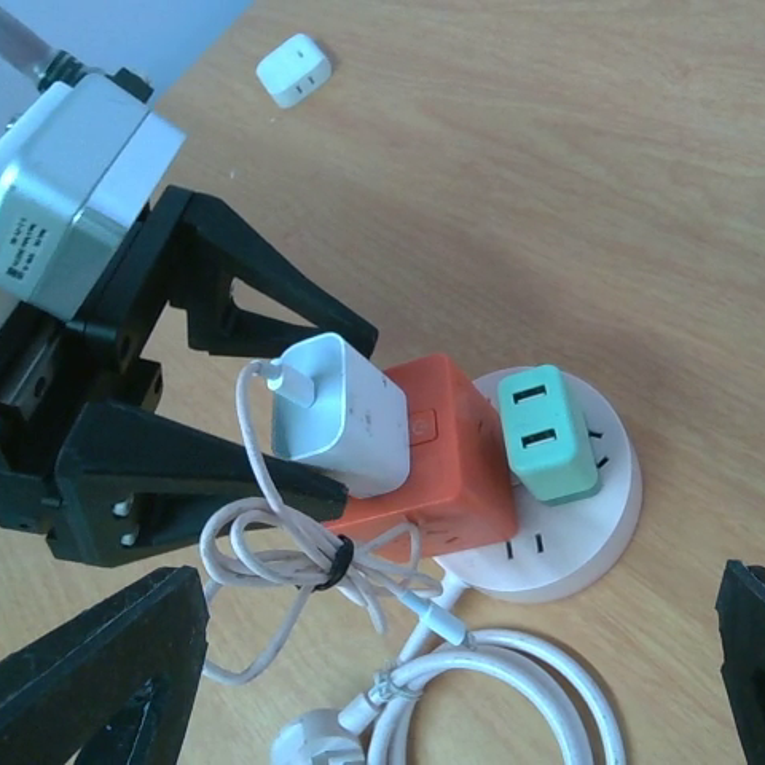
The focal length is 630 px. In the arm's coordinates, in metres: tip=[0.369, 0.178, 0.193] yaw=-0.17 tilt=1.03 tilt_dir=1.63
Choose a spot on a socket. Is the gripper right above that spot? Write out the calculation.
Socket: at (614, 486)
Where the gripper would land: (625, 691)
Gap right in the image ≈ 0.009 m
Gap up in the image ≈ 0.071 m
Image right, in the arm's axes = (cos(yaw), sin(yaw)) = (cos(-0.17), sin(-0.17)) = (0.986, -0.169)
Image up, in the arm's axes = (-sin(yaw), cos(yaw)) = (0.169, 0.986)
Move = gap right * image right + gap up * image up = 0.009 * (0.986, -0.169) + 0.071 * (0.169, 0.986) = (0.021, 0.068) m
New position = tip + move = (0.369, 0.178) + (0.021, 0.068) = (0.390, 0.246) m
Distance to move = sqrt(0.021^2 + 0.068^2) = 0.071 m
Lined up (within 0.02 m)? 0.071 >= 0.02, so no
